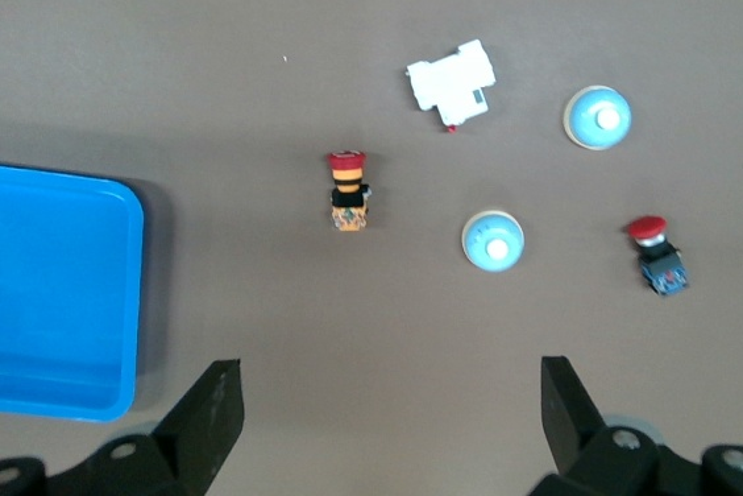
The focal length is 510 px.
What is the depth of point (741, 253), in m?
0.543
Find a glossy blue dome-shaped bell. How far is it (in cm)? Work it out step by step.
Location: (598, 114)
Edge pixels: (564, 118), (630, 118)
Apparent size = 630 - 564 = 66 px
Actual size ~ 6.2 cm
Depth = focal length * actual size / apparent size = 510 * 6.2 / 66 = 47.9 cm
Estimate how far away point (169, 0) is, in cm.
50.7
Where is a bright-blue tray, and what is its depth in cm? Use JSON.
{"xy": [71, 228], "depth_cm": 53.8}
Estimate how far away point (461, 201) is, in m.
0.537
